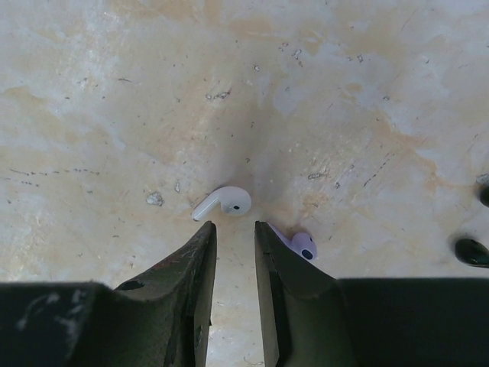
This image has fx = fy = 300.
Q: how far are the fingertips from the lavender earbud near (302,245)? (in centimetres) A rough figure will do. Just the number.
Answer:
4
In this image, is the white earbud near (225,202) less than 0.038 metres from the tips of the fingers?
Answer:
yes
